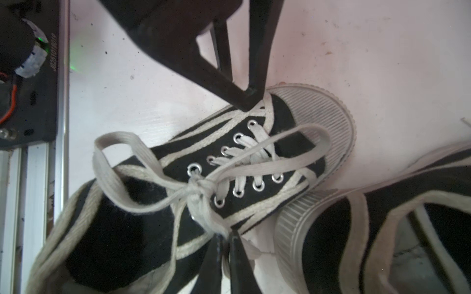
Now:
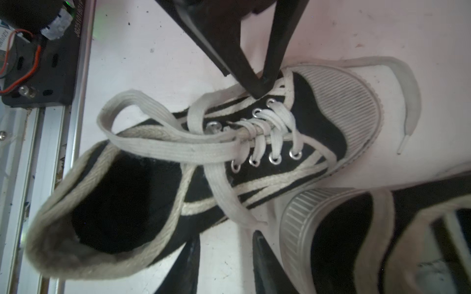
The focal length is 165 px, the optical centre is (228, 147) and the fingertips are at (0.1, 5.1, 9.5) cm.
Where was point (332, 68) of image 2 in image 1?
[307, 89]
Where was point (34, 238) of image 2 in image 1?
[36, 292]
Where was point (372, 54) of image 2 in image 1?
[341, 60]
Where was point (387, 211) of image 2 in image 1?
[362, 215]
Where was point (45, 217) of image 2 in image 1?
[43, 270]
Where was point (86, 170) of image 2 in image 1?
[76, 214]
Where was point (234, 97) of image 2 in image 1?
[215, 121]
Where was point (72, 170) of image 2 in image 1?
[62, 215]
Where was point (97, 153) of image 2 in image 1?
[84, 196]
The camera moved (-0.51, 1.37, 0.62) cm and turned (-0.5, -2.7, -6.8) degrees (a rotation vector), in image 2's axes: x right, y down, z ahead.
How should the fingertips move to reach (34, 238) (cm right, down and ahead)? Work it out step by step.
Same point in image 1: (36, 292)
Lens distortion: small, but non-square pixels can throw off triangulation
Depth ≈ 7.8 cm
Right of the camera ≈ -9.2 cm
Down from the camera ≈ 4.1 cm
Offset = (right, down, depth) - fingertips = (-9.2, 4.1, 7.8) - (0.1, 5.1, 9.5) = (-9.3, -1.0, -1.7) cm
Between the fingers? no
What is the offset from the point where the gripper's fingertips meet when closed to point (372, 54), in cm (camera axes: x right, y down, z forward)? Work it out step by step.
Same point in image 1: (341, 60)
Lens distortion: small
Corrected for the turn = (341, 60) rotated by (0.5, 2.7, 6.8) degrees = (363, 70)
Parallax in y = 70 - 54 = 16 px
Pixels from centre = 70 - 147 = -77 px
Depth = (focal length × move down - pixels from centre × move ahead) / parallax = (165 × 1.37 - (-77) × 0.62) / 16 = (226.05 - (-47.74)) / 16 = 273.79 / 16 = 17.1 cm
Right of the camera ≈ 15.1 cm
Down from the camera ≈ -9.0 cm
Offset = (right, down, depth) - fingertips = (15.1, -9.0, 17.1) - (0.1, 5.1, 9.5) = (15.0, -14.1, 7.6) cm
Between the fingers? no
